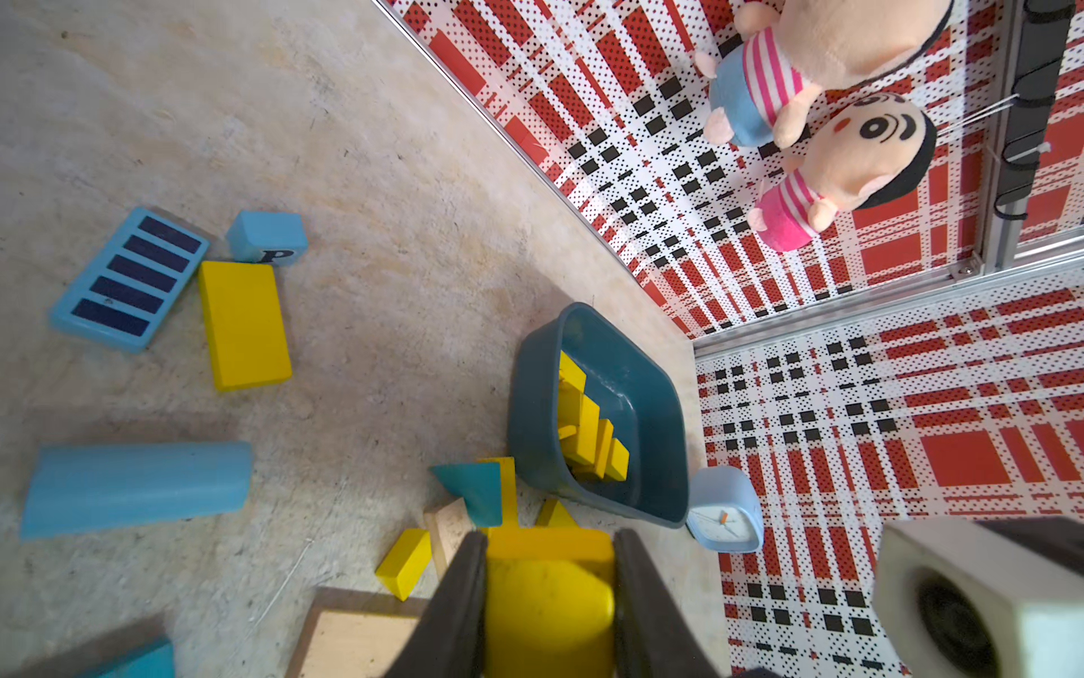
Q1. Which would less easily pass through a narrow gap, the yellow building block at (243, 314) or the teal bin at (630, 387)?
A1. the teal bin

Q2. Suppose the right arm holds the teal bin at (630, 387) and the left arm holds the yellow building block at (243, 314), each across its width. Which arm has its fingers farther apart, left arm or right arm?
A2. right arm

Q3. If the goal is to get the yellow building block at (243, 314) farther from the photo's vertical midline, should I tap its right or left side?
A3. right

